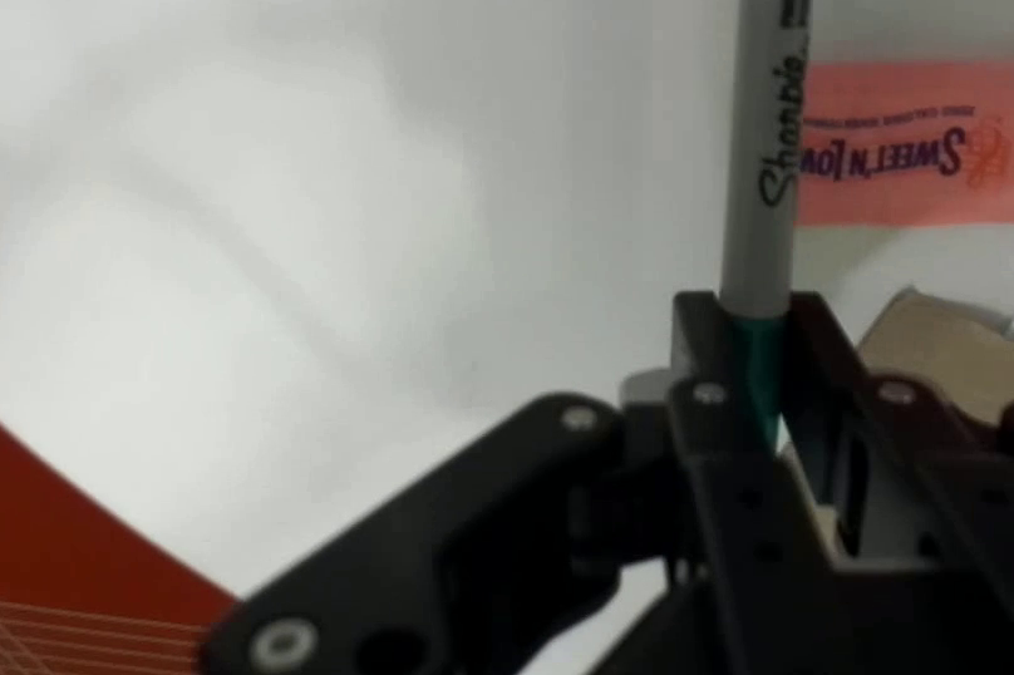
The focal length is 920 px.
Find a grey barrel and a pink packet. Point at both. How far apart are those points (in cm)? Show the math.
Grey barrel: at (773, 88), depth ≈ 14.8 cm
Pink packet: at (924, 144), depth ≈ 18.5 cm
Difference in the image plane ≈ 3.8 cm
Depth difference = 18.5 − 14.8 = 3.7 cm
Straight-line distance = √(difference in the image plane² + depth difference²) = √(3.8² + 3.7²) = 5.3 cm
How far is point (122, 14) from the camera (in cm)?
17.1
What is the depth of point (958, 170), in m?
0.187
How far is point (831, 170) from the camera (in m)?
0.187
